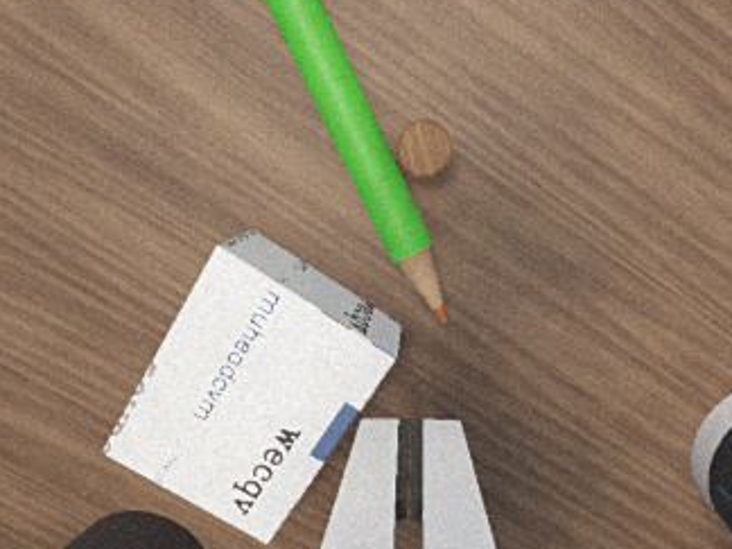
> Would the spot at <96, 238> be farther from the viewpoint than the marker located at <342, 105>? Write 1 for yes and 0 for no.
1
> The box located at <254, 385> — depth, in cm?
19.3 centimeters
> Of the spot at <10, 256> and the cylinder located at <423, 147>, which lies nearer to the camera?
The cylinder located at <423, 147>
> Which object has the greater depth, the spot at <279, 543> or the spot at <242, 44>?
The spot at <279, 543>
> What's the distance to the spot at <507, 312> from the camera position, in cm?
22.0 centimeters
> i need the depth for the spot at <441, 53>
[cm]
20.5 centimeters
